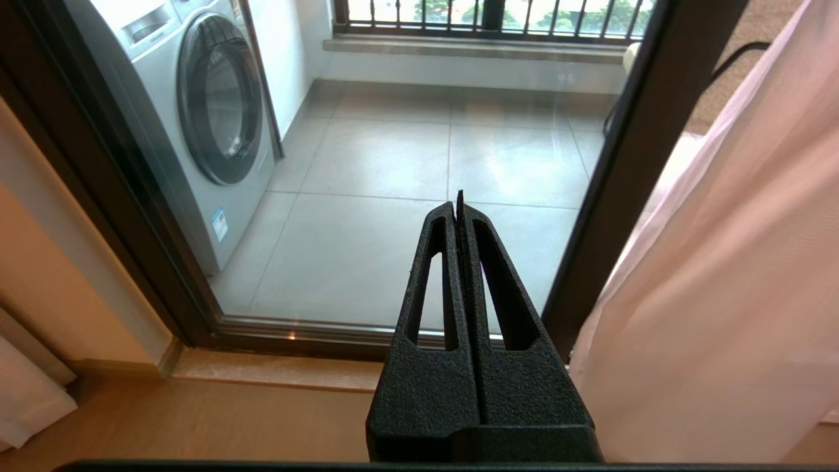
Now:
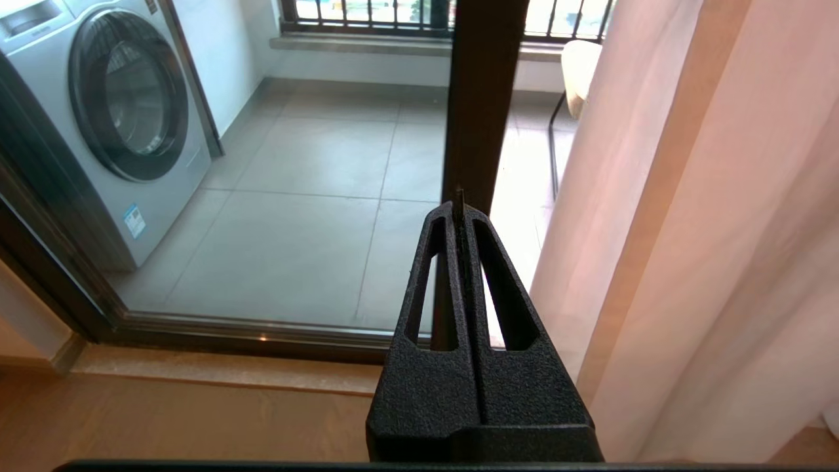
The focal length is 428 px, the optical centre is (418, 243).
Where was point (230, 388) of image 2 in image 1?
[333, 391]
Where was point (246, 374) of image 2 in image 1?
[347, 377]
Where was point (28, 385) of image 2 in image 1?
[132, 390]
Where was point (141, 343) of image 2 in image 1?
[238, 346]
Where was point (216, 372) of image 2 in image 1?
[317, 375]
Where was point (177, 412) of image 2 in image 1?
[283, 416]
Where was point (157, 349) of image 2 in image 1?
[253, 353]
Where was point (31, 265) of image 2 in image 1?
[150, 272]
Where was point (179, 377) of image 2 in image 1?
[280, 381]
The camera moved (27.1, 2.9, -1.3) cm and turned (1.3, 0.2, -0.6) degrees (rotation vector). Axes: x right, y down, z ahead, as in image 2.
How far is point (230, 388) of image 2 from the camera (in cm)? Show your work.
Same point in image 1: (333, 391)
Lens distortion: small
Without the rotation = (333, 391) rotated by (-1.3, -0.2, 0.6) degrees = (329, 401)
Parallax in x = 329 - 230 = 99 px
Pixels from centre = 329 - 418 = -89 px
Depth = (focal length * move right - pixels from centre * move ahead) / parallax = (428 * 27.1 - (-89) * (-1.3)) / 99 = (11598.8 - 115.7) / 99 = 11483.1 / 99 = 116.0 cm
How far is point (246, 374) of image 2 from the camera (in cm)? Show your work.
Same point in image 1: (347, 377)
Lens distortion: small
Without the rotation = (347, 377) rotated by (-1.3, -0.2, 0.6) degrees = (343, 387)
Parallax in x = 343 - 246 = 97 px
Pixels from centre = 343 - 418 = -75 px
Depth = (focal length * move right - pixels from centre * move ahead) / parallax = (428 * 27.1 - (-75) * (-1.3)) / 97 = (11598.8 - 97.5) / 97 = 11501.3 / 97 = 118.6 cm
